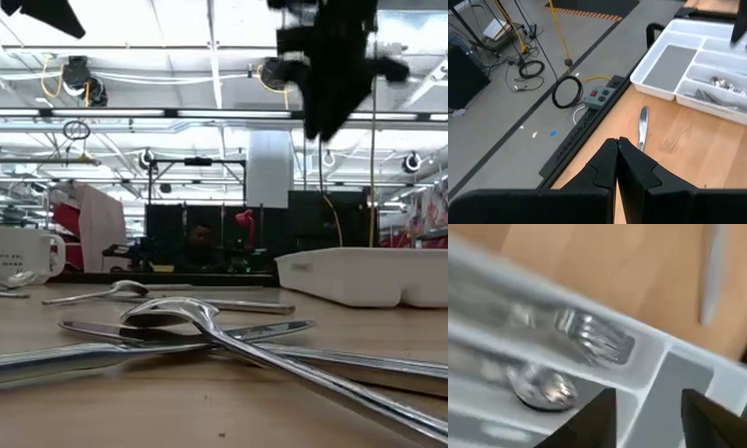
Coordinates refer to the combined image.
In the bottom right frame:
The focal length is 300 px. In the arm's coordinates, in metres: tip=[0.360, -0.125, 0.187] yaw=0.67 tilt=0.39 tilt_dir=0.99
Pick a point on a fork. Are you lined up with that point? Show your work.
Fork: pixel (592, 337)
Going straight down, the gripper lands at: (561, 328)
Error right in the picture ≈ 0.027 m
Error up in the picture ≈ -0.008 m
Picture right, in the arm's axes = (cos(yaw), sin(yaw)) = (cos(0.67), sin(0.67)) = (0.784, 0.621)
Picture up, in the arm's axes = (-sin(yaw), cos(yaw)) = (-0.621, 0.784)
Move = error right × picture right + error up × picture up = 0.027 × (0.784, 0.621) + (-0.008) × (-0.621, 0.784) = (0.026, 0.010) m
New position = tip + move = (0.360, -0.125) + (0.026, 0.010) = (0.386, -0.115) m
Distance to move = √(0.026² + 0.010²) = 0.028 m
Lined up (within 0.02 m)? 0.028 ≥ 0.02, so no
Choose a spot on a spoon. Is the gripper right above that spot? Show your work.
Spoon: pixel (542, 386)
Going straight down, the gripper lands at: (561, 328)
Error right in the picture ≈ -0.021 m
Error up in the picture ≈ -0.049 m
Picture right, in the arm's axes = (cos(yaw), sin(yaw)) = (cos(0.67), sin(0.67)) = (0.784, 0.621)
Picture up, in the arm's axes = (-sin(yaw), cos(yaw)) = (-0.621, 0.784)
Move = error right × picture right + error up × picture up = -0.021 × (0.784, 0.621) + (-0.049) × (-0.621, 0.784) = (0.014, -0.051) m
New position = tip + move = (0.360, -0.125) + (0.014, -0.051) = (0.374, -0.176) m
Distance to move = √(0.014² + (-0.051)²) = 0.053 m
Lined up (within 0.02 m)? 0.053 ≥ 0.02, so no
